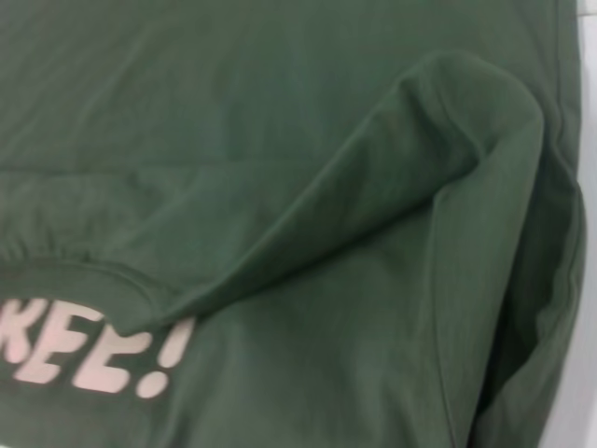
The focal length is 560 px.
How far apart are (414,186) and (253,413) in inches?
4.57

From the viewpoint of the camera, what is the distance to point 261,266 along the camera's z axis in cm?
23.9

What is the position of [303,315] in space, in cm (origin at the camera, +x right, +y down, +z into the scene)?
(0.0, 4.0, 25.1)

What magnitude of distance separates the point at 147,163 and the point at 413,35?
0.562 ft

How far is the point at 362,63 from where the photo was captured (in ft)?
1.042

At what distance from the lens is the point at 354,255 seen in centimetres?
25.6

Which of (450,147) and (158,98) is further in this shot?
(158,98)

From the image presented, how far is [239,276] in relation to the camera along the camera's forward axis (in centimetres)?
24.5

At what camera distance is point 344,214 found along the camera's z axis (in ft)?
0.779

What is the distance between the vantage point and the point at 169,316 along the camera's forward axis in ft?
0.894

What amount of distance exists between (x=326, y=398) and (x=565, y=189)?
12.8 centimetres

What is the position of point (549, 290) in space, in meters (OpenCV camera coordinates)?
(0.094, 0.025, 0.218)

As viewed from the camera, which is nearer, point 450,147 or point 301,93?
point 450,147

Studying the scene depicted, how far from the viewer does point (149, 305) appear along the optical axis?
284mm

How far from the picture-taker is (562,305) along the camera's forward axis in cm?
21.3

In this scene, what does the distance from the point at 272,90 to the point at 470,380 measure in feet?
0.672

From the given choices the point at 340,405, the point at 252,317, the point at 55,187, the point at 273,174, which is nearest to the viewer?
the point at 340,405

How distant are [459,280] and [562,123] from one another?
0.301ft

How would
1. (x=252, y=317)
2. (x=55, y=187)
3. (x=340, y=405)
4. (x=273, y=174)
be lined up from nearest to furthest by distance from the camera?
(x=340, y=405), (x=252, y=317), (x=273, y=174), (x=55, y=187)

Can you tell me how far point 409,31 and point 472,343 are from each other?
0.617 ft

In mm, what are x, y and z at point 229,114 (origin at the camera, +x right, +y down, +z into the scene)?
(-44, -67, 339)

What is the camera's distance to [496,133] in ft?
0.762

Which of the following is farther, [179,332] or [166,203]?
[166,203]
